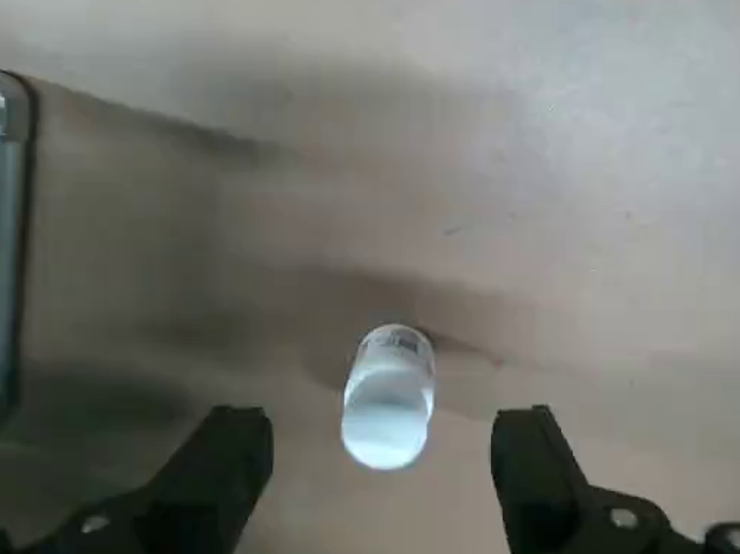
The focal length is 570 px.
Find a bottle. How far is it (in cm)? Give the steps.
Pixel: (390, 384)
Endpoints: (344, 392), (433, 401)
Apparent span = sqrt((433 - 344)^2 + (401 - 392)^2) = 89 px
Physical span ≈ 3.1 cm
Depth = focal length * physical span / apparent span = 570 * 3.1 / 89 = 19.9 cm
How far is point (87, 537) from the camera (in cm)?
8.6
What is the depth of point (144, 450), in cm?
26.3
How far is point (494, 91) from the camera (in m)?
0.22
